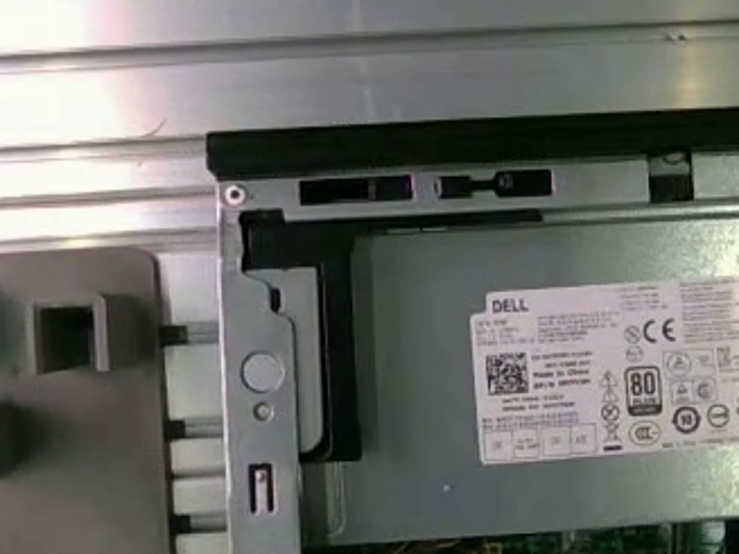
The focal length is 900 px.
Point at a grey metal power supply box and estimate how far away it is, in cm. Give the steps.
Pixel: (568, 401)
Endpoints: (562, 228), (582, 526)
Size in the image = √((582 - 562)² + (526 - 228)²) = 299 px
Physical size ≈ 7.5 cm
Depth = focal length · physical size / size in the image = 900 · 7.5 / 299 = 22.6 cm
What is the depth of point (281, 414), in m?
0.207
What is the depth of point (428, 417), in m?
0.222
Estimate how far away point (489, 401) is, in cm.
22.3
